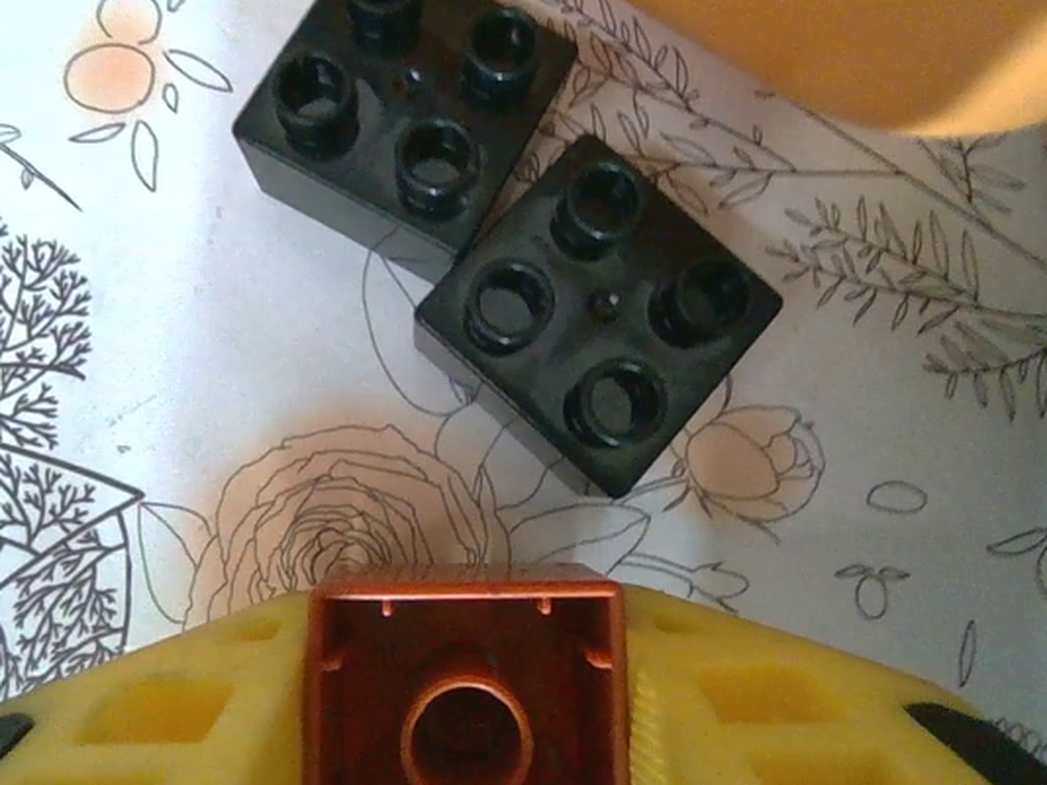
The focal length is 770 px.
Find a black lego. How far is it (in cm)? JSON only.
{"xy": [598, 311], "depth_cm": 8.7}
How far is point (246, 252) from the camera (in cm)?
10.6
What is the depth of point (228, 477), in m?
0.101
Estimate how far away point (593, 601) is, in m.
0.079
